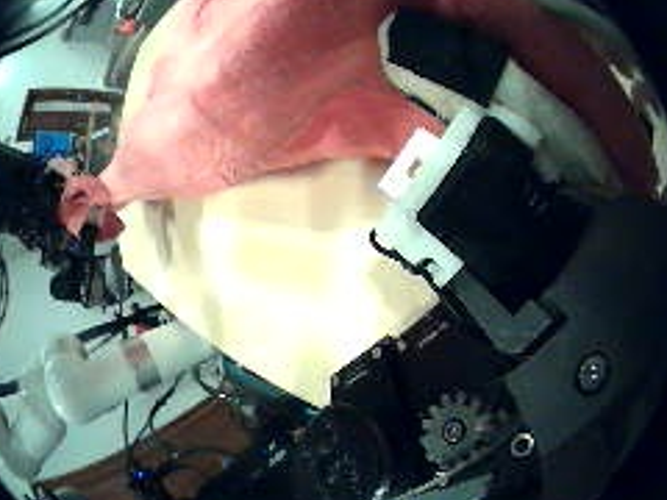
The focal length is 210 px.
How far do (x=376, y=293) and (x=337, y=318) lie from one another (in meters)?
0.041

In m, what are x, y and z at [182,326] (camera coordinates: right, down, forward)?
(-0.273, 0.144, 0.308)

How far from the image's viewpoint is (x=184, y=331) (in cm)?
30.4

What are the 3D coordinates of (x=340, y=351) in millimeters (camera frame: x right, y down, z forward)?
(8, 89, 174)

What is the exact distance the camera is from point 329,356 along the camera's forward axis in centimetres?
18.0

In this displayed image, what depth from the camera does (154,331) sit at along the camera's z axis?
0.886 ft

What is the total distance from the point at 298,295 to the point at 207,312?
0.556 feet

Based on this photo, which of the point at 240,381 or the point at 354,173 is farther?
the point at 240,381

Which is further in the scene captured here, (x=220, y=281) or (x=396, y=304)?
(x=220, y=281)

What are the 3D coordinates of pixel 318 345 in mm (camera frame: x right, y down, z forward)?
(-12, 89, 183)

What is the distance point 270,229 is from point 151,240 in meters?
0.312

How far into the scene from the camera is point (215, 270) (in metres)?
0.228

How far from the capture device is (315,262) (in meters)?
0.169

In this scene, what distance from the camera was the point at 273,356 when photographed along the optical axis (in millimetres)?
211

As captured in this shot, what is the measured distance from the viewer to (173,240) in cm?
26.4

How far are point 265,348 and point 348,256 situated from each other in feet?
0.487

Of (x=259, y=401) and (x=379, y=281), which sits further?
(x=259, y=401)

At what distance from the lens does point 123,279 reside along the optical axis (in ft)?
4.165

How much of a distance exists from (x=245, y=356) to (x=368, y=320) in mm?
176

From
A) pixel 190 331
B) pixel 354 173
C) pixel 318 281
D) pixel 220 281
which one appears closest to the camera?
pixel 354 173

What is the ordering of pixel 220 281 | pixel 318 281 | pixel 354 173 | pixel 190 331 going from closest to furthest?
1. pixel 354 173
2. pixel 318 281
3. pixel 220 281
4. pixel 190 331

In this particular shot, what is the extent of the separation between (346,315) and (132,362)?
33.9 centimetres

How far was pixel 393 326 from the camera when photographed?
0.496 ft
